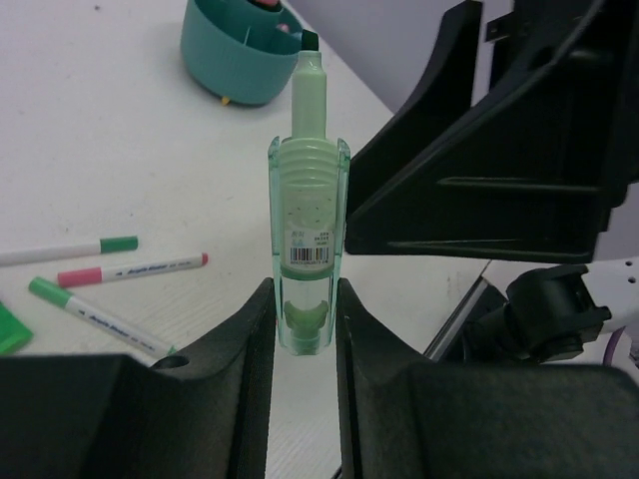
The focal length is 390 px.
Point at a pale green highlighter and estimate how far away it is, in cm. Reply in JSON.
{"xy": [310, 165], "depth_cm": 12.4}
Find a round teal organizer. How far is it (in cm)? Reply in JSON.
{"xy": [236, 50], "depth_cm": 43.5}
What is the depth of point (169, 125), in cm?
44.5
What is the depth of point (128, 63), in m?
0.47
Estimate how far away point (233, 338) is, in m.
0.09
